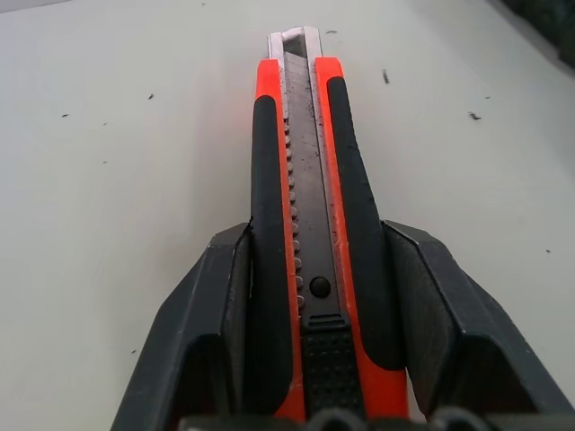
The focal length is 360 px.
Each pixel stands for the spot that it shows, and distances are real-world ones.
* **distance between the spot at column 199, row 300 and the spot at column 398, row 225:** 5.0 cm.
* **the spot at column 398, row 225 range from camera:** 8.5 cm.
* **camera range to the spot at column 287, row 328:** 7.3 cm.
* **the spot at column 206, row 64 camera range:** 13.9 cm.
* **camera depth of the spot at column 314, row 265:** 8.3 cm.
* **range to the spot at column 199, row 300:** 6.2 cm.
